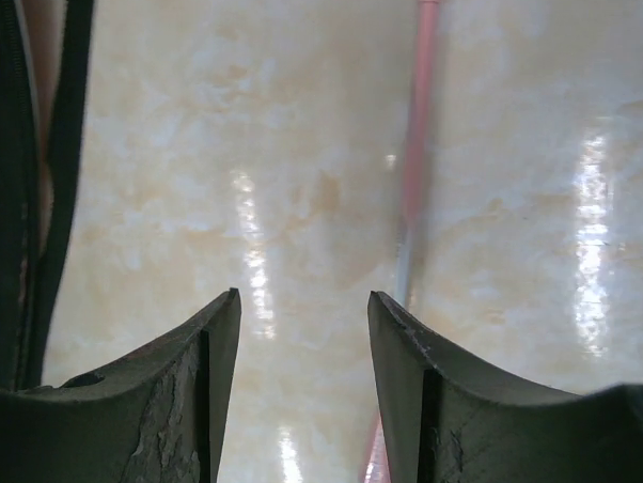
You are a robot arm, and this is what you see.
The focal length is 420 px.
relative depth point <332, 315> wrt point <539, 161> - 1.9 in
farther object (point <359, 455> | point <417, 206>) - Point <359, 455>
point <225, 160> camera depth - 8.7 in
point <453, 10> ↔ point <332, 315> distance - 6.0 in
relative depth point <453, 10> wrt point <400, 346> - 2.7 in
